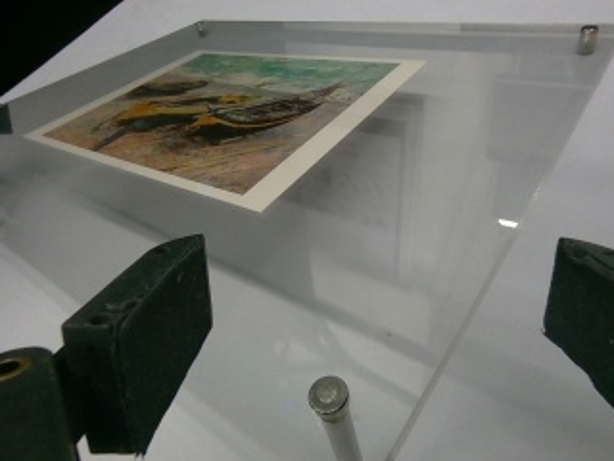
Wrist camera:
What's the distance to the spot at pixel <319, 275> from the camera position in meters? Leave out the unit.
0.179
What is the depth value of the metal standoff pin near <330, 398> in meters? Leave out the unit.
0.080
From this vantage point, how far off is the spot at pixel <421, 279> in meters? Leave out the unit.
0.160
What is the direct line distance between the spot at pixel <25, 292> and the metal standoff pin near <330, 398> in meters? Leave out the unit.
0.231
Estimate depth: the spot at pixel <421, 152>. [meters] Leave out the unit.
0.199
